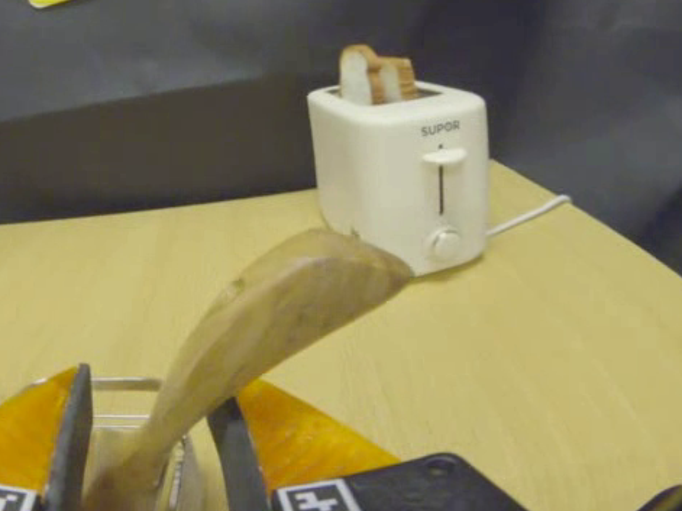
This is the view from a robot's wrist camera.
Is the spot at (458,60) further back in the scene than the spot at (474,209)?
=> yes
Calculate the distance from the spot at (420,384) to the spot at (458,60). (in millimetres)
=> 435 millimeters
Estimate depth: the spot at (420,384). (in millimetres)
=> 304 millimeters
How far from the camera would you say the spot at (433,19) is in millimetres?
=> 501 millimeters
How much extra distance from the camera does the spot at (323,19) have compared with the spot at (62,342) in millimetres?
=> 151 millimeters
